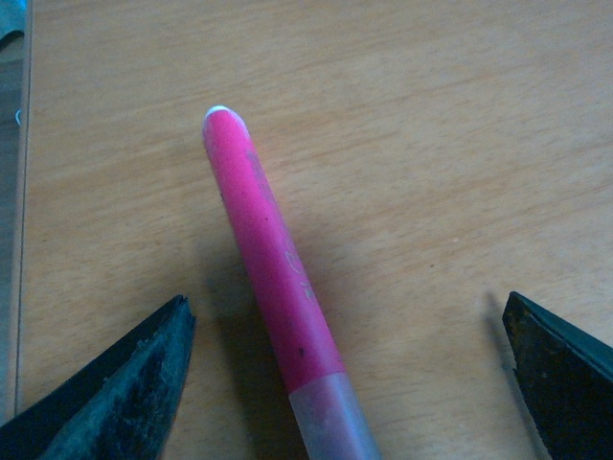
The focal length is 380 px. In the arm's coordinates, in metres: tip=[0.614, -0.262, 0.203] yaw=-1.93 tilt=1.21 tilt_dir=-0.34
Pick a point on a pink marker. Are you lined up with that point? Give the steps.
Pink marker: at (278, 278)
Spot straight below the gripper: (343, 319)
Gap right in the image ≈ -0.017 m
Gap up in the image ≈ 0.003 m
Image right, in the arm's axes = (cos(yaw), sin(yaw)) = (cos(-1.93), sin(-1.93)) = (-0.352, -0.936)
Image up, in the arm's axes = (-sin(yaw), cos(yaw)) = (0.936, -0.352)
Move = gap right × image right + gap up × image up = -0.017 × (-0.352, -0.936) + 0.003 × (0.936, -0.352) = (0.009, 0.015) m
Target = tip + move = (0.614, -0.262) + (0.009, 0.015) = (0.623, -0.247) m
Length of the move = √(0.009² + 0.015²) = 0.017 m
Lined up (within 0.02 m)? 0.017 < 0.02, so yes
